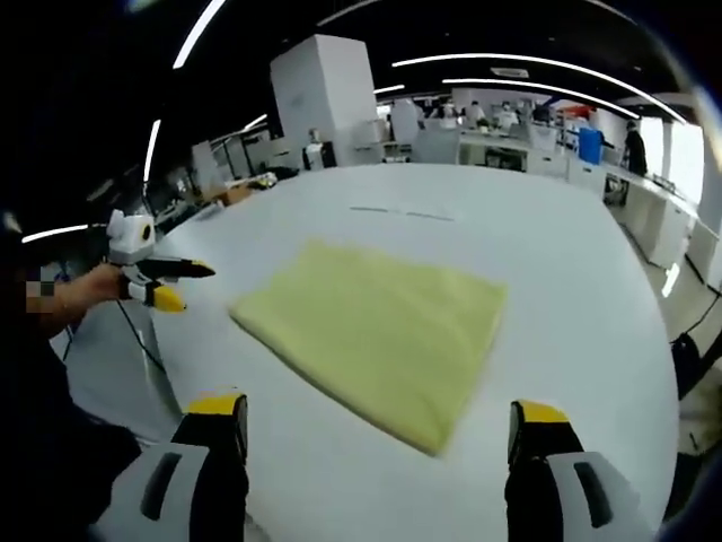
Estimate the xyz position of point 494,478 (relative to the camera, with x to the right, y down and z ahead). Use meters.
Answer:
(0.095, 0.147, 0.126)

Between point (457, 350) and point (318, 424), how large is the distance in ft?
0.504

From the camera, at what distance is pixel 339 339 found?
27.1 centimetres

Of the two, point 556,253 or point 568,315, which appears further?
point 556,253

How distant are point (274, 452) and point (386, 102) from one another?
7210 mm

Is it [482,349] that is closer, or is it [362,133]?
[482,349]

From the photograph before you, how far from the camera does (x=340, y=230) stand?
0.510 meters

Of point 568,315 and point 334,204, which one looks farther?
point 334,204

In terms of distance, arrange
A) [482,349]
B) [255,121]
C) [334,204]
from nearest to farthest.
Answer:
[482,349]
[334,204]
[255,121]

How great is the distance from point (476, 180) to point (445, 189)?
6.55 inches

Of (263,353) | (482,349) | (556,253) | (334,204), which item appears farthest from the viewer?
(334,204)

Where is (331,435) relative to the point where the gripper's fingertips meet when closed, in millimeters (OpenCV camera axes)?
(-49, 74, 55)

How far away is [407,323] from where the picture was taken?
0.269 meters

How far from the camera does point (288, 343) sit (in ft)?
0.906

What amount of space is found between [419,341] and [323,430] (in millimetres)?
134

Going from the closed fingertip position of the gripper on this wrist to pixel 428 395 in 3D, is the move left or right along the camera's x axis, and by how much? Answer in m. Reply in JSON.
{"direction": "right", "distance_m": 0.038}

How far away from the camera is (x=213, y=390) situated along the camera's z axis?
0.230m

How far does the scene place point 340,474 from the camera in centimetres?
15.2

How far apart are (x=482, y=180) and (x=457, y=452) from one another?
80.2 centimetres

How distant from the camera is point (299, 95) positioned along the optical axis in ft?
7.213

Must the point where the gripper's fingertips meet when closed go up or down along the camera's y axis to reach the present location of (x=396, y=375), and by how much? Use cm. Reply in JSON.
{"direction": "down", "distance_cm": 2.8}

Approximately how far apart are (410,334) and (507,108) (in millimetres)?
6471

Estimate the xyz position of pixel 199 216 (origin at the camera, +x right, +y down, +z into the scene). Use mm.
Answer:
(-1208, -512, 1278)

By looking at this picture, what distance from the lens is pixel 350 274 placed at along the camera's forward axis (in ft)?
1.189

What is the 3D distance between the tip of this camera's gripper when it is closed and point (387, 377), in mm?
100

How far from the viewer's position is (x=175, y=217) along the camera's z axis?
3058 millimetres

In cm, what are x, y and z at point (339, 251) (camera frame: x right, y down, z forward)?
(-6.3, -7.1, 43.0)
